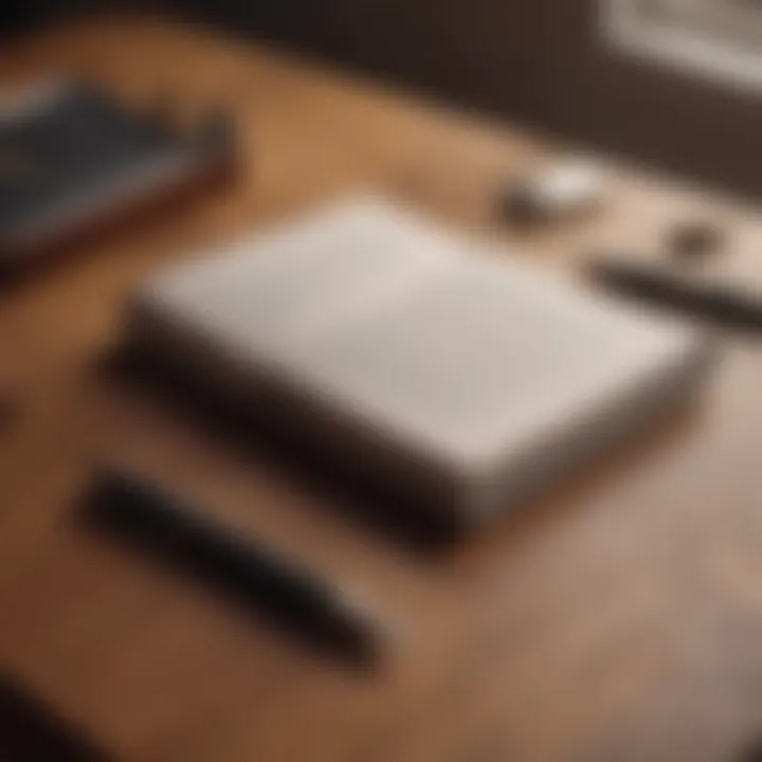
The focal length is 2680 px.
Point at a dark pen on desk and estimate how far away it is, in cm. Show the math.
Location: (232, 565)
Opposite edges: (94, 487), (378, 646)
Size in pixels = sqrt((378 - 94)**2 + (646 - 487)**2) = 325 px
True size ~ 12.3 cm
Depth = focal length * true size / size in pixels = 2680 * 12.3 / 325 = 101.4 cm
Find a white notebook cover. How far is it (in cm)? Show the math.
Location: (419, 350)
Opposite edges: (140, 291), (677, 401)
Size in pixels = sqrt((677 - 140)**2 + (401 - 291)**2) = 548 px
True size ~ 22.4 cm
Depth = focal length * true size / size in pixels = 2680 * 22.4 / 548 = 109.5 cm
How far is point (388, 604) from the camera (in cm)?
99.6
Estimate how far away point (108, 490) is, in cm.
105.0
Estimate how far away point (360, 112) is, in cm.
137.3
